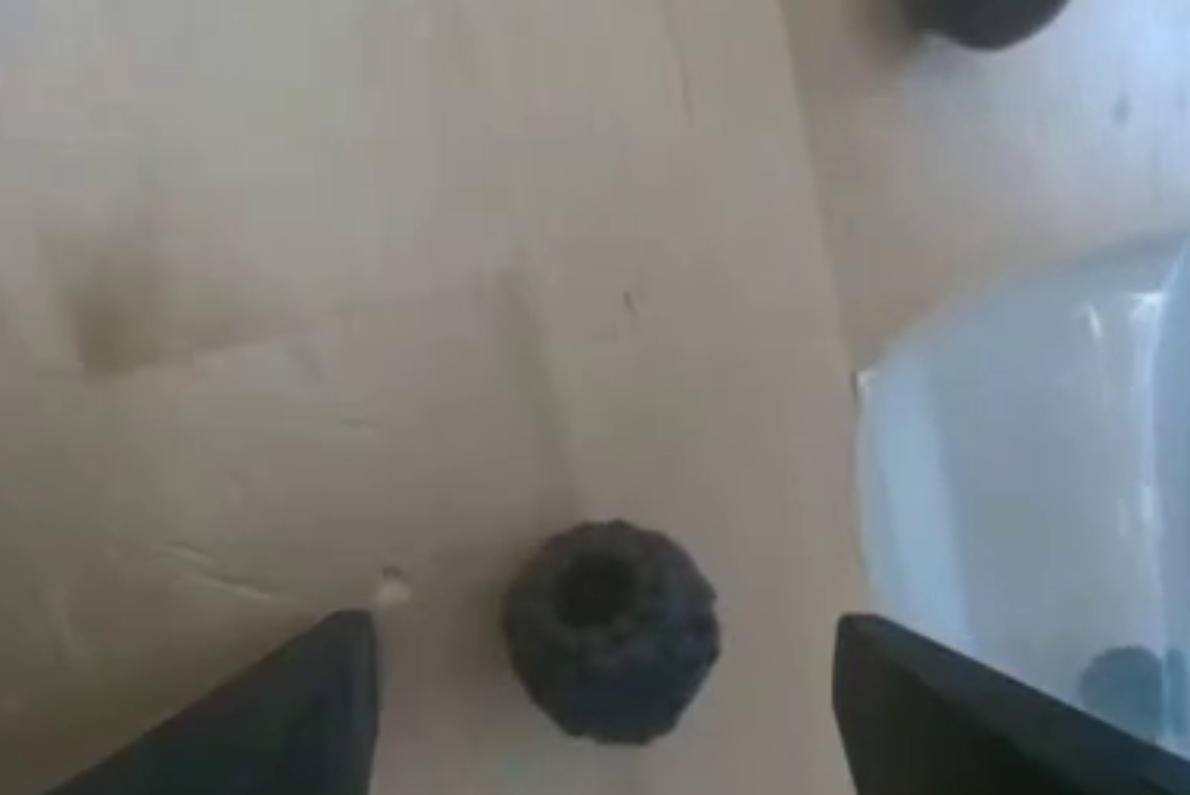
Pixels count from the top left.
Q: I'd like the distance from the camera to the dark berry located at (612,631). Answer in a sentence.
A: The dark berry located at (612,631) sits 110 millimetres from the camera.
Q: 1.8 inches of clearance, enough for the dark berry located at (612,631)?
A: Yes.
